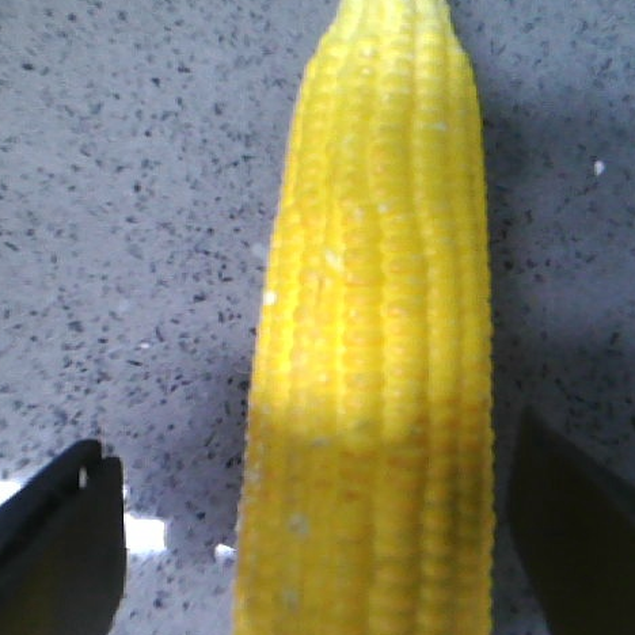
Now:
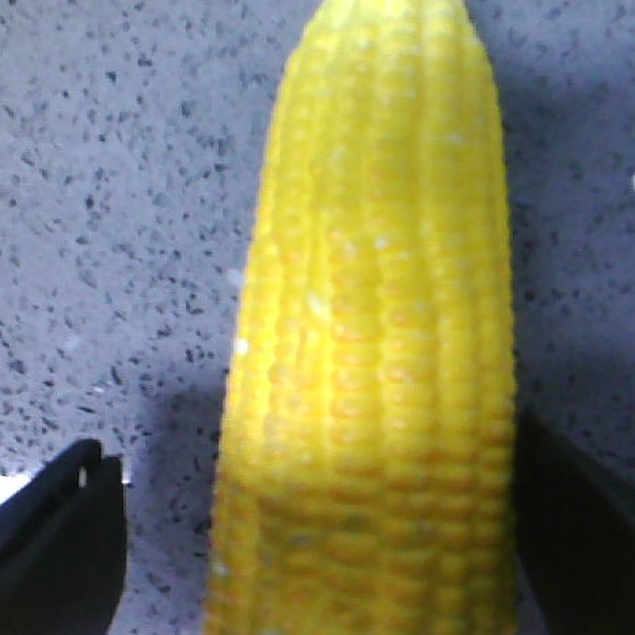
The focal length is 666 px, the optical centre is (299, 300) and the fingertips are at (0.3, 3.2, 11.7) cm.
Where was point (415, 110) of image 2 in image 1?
[410, 104]
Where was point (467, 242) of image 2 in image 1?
[451, 208]
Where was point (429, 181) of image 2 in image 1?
[420, 160]
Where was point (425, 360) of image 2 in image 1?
[417, 300]
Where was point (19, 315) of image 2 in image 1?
[77, 283]
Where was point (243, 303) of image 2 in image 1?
[270, 263]
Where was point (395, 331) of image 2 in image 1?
[394, 278]
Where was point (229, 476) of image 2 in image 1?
[261, 401]
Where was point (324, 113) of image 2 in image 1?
[337, 107]
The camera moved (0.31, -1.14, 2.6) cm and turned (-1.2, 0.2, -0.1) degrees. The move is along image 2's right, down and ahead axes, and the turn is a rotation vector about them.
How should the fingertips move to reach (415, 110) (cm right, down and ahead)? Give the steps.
Match in image 1: (410, 104)
Lens distortion: small
Corrected for the turn = (410, 104) rotated by (1.2, -0.2, 0.1) degrees = (409, 89)
Disparity in y = 89 − 110 = -21 px
Pixels from centre = 89 − 300 = -211 px
Depth = (focal length × move down − pixels from centre × move ahead) ÷ disparity = (666 × (-1.14) − (-211) × 2.6) ÷ (-21) = (-759.24 − (-548.6)) ÷ (-21) = -210.64 ÷ (-21) = 10.0 cm
Right of the camera = (x − centre x) × depth ÷ focal length = (415 − 299) × 10.0 ÷ 666 = 1.7 cm
Down from the camera = (y − centre y) × depth ÷ focal length = (110 − 300) × 10.0 ÷ 666 = -2.9 cm
Offset = (right, down, depth) − fingertips = (1.7, -2.9, 10.0) − (0.3, 3.2, 11.7) = (1.4, -6.1, -1.7) cm
Between the fingers? no
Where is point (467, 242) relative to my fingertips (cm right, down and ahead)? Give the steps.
Match in image 1: (451, 208)
Lens distortion: small
Corrected for the turn = (451, 208) rotated by (1.2, -0.2, 0.1) degrees = (449, 194)
Disparity in y = 194 − 242 = -48 px
Pixels from centre = 194 − 300 = -106 px
Depth = (focal length × move down − pixels from centre × move ahead) ÷ disparity = (666 × (-1.14) − (-106) × 2.6) ÷ (-48) = (-759.24 − (-275.6)) ÷ (-48) = -483.64 ÷ (-48) = 10.1 cm
Right of the camera = (x − centre x) × depth ÷ focal length = (467 − 299) × 10.1 ÷ 666 = 2.5 cm
Down from the camera = (y − centre y) × depth ÷ focal length = (242 − 300) × 10.1 ÷ 666 = -0.9 cm
Offset = (right, down, depth) − fingertips = (2.5, -0.9, 10.1) − (0.3, 3.2, 11.7) = (2.2, -4.1, -1.6) cm
Between the fingers? no
